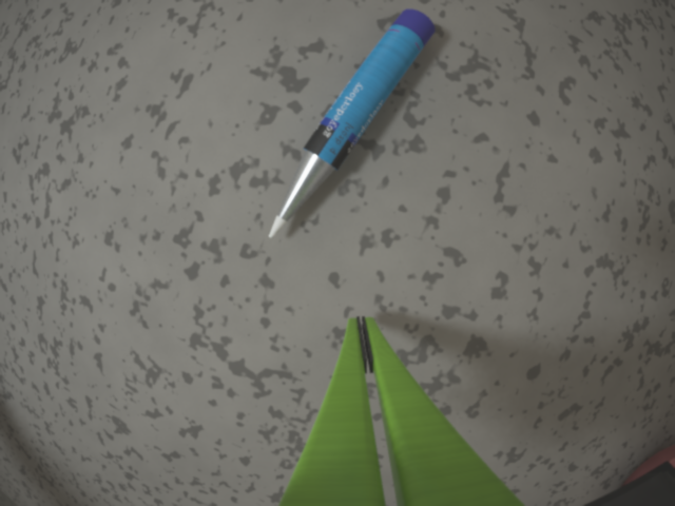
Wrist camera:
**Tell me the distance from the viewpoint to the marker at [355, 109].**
13.6 cm

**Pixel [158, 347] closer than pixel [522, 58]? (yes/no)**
no

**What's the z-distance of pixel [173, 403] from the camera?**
18.4 cm

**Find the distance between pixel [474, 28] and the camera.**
14.3 cm

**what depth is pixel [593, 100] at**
14.3 cm

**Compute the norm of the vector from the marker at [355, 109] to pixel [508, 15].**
11.3 cm

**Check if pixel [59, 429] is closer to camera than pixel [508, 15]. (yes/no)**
no

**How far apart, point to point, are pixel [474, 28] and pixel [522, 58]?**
3.1 cm

